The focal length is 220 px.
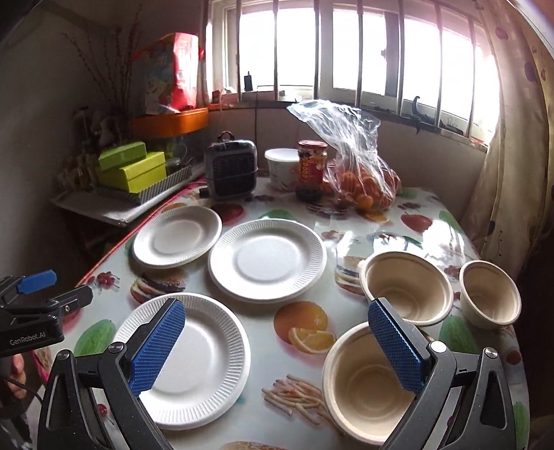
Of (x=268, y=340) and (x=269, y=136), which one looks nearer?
(x=268, y=340)

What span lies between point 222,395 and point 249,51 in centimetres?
93.1

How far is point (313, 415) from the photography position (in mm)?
150

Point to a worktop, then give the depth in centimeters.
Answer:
[347, 221], 43.8 centimeters

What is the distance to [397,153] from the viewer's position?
61.8 centimetres

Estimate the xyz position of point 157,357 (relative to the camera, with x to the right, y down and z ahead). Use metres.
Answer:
(-0.050, 0.054, 0.070)

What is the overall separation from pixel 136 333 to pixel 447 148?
851 mm

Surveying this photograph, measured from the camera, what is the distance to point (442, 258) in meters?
0.330

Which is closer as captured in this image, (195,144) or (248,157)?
(248,157)

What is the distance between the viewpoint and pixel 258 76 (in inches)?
26.77

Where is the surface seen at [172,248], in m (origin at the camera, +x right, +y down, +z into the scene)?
(-0.184, 0.040, 0.357)

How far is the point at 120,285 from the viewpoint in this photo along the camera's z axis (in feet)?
0.921

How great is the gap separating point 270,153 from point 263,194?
110 mm

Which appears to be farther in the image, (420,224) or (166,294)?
(420,224)

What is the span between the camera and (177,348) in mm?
206

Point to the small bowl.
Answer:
[489, 293]

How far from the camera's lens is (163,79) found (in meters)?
0.566

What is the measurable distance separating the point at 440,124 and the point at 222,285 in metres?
0.813

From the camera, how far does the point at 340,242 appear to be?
380 millimetres
